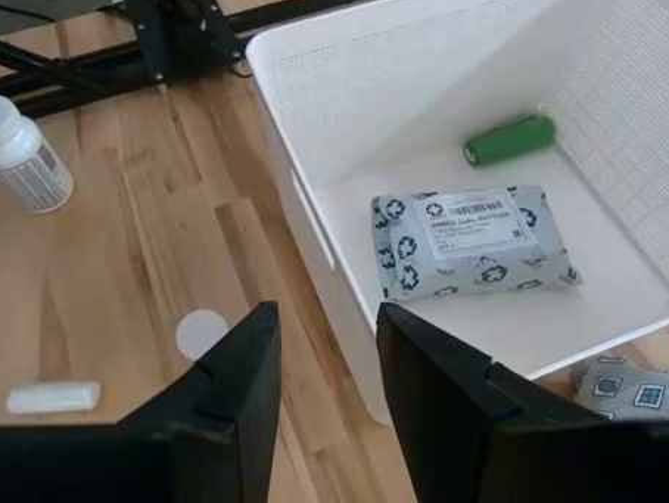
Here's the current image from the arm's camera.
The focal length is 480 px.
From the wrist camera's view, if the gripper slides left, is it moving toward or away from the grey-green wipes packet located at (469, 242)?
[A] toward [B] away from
B
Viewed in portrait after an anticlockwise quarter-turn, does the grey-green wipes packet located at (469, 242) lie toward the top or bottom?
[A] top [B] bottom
A
